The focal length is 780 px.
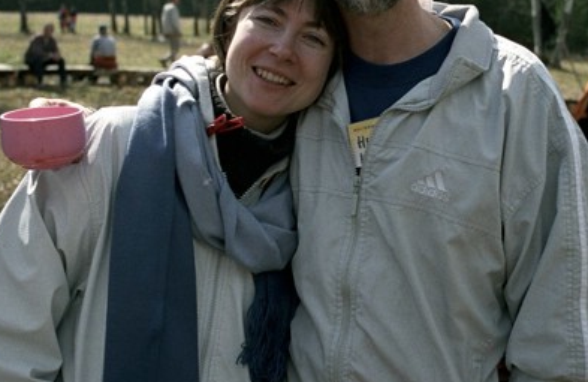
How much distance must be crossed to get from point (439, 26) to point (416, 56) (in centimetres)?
13

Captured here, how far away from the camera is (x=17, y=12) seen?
59.1 m

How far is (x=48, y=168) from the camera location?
1654 millimetres

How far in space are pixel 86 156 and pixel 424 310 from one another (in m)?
0.80

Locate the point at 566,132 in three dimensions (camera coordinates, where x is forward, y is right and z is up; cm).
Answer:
(166, 59, 13)

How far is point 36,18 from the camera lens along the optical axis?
162ft

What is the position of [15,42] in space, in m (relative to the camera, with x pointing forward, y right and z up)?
(32.47, -11.47, 6.13)

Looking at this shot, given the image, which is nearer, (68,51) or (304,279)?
(304,279)

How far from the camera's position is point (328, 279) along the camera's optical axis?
175cm

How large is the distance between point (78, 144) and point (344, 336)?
0.70 meters

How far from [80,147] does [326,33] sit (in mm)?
633

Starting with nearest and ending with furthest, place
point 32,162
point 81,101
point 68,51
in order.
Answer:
1. point 32,162
2. point 81,101
3. point 68,51

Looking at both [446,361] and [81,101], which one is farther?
[81,101]

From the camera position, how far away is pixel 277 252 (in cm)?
174

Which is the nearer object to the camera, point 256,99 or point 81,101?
point 256,99

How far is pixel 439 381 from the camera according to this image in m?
1.70

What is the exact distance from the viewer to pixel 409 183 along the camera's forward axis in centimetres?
171

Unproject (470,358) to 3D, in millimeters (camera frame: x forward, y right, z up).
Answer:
(1722, 388, -367)

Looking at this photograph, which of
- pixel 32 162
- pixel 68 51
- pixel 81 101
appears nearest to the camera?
pixel 32 162

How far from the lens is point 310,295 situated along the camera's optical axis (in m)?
1.78

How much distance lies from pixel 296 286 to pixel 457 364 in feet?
1.30

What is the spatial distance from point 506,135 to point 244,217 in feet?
1.97

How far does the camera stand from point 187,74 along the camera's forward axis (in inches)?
75.0
